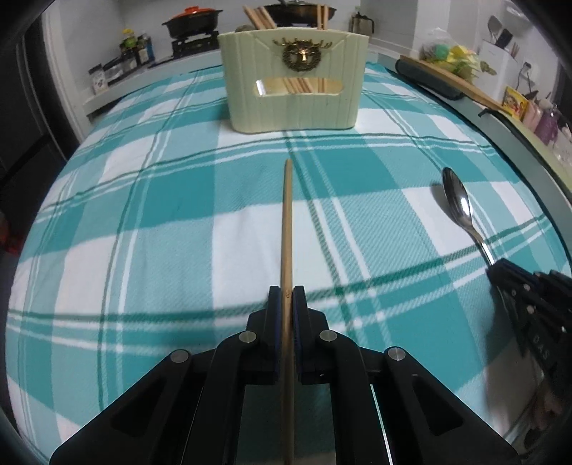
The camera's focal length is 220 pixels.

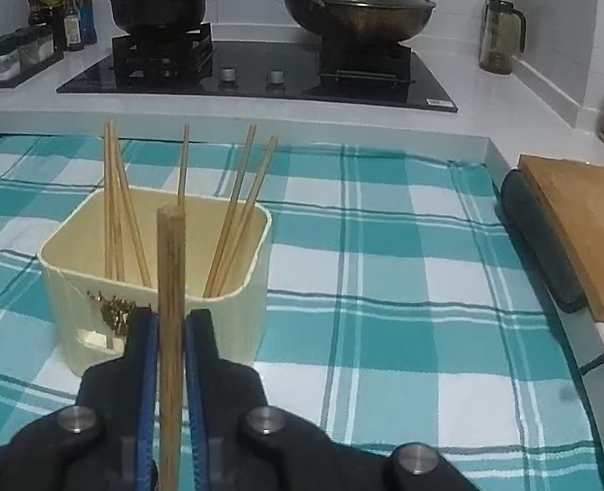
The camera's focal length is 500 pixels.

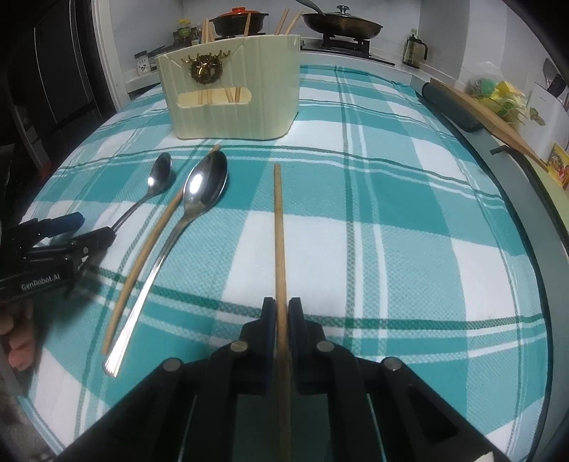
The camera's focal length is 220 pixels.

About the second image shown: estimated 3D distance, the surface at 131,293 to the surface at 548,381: 381 mm.
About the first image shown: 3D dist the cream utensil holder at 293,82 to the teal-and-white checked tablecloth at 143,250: 211 mm.
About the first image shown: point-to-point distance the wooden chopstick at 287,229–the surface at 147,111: 409 mm.
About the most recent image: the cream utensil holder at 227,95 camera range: 185 mm.
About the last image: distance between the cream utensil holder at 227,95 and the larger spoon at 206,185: 111 mm.
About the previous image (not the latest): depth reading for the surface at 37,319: 425 mm.
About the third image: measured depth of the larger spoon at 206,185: 163 mm.
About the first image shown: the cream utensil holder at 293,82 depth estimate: 187 mm.
